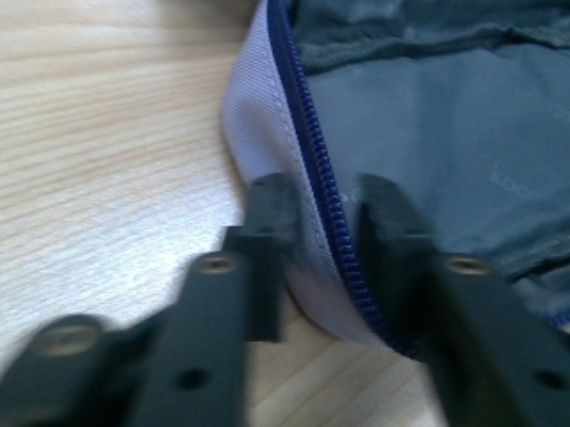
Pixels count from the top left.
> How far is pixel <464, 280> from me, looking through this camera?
0.068 meters.
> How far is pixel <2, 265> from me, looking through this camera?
0.099 meters.
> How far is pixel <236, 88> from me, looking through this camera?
0.096 meters.
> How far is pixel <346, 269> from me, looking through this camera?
0.072 meters.
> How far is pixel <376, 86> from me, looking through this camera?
0.129 meters.
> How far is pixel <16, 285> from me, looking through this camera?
0.098 meters.
